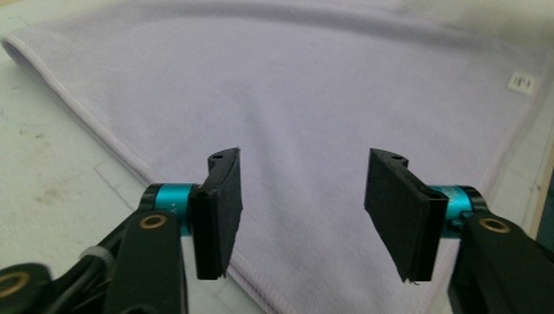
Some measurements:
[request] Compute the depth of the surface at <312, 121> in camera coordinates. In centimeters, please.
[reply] 22.5
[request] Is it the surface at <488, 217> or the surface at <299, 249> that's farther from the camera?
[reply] surface at <299, 249>
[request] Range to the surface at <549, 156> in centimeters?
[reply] 21.7
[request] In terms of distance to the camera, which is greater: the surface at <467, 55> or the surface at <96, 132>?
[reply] surface at <467, 55>
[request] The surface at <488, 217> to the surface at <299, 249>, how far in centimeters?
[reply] 10.6
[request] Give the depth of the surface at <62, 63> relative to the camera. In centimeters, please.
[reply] 25.1
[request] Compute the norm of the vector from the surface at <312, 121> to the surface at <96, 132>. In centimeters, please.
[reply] 16.2
